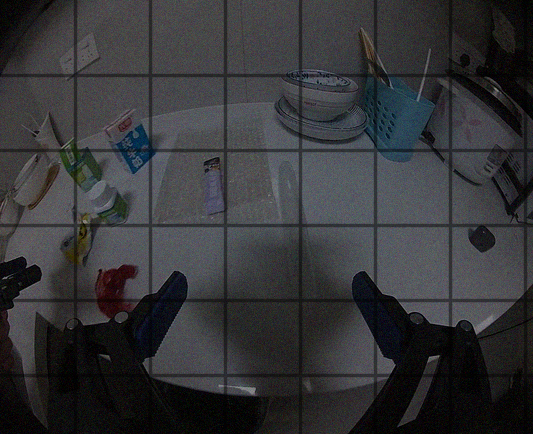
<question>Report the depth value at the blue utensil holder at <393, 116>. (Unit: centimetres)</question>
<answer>28.2 centimeters or so.</answer>
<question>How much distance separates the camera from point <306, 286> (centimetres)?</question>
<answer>Roughly 21.3 centimeters.</answer>
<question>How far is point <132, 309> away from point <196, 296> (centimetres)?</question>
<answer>Roughly 8.8 centimeters.</answer>
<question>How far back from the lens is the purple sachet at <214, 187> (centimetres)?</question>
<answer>The purple sachet at <214, 187> sits about 27.9 centimeters away.</answer>
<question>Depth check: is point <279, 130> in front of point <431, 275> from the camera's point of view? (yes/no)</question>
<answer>No.</answer>
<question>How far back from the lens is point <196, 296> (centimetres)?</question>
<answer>Roughly 20.7 centimeters from the viewpoint.</answer>
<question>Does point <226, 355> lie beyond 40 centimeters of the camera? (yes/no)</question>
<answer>No.</answer>
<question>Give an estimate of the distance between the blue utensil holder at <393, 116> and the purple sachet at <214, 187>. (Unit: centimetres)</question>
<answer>Around 32.4 centimeters.</answer>
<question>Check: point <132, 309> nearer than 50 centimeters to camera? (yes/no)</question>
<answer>Yes.</answer>
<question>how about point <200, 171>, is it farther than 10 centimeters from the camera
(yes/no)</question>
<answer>Yes.</answer>
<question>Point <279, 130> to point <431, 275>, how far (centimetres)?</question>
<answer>It comes to 36.2 centimeters.</answer>
